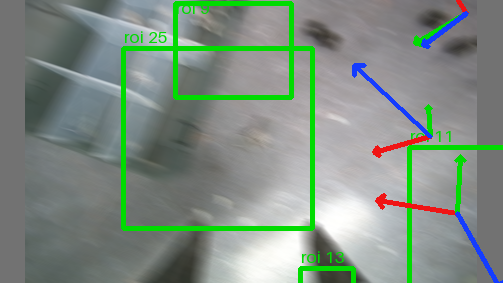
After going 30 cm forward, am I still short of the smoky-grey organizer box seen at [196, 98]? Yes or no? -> no
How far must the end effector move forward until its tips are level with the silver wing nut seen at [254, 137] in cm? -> about 13.0 cm
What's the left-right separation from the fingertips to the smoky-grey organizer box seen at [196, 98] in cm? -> left by 6.8 cm
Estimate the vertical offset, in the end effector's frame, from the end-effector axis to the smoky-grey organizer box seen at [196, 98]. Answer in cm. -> up by 4.5 cm
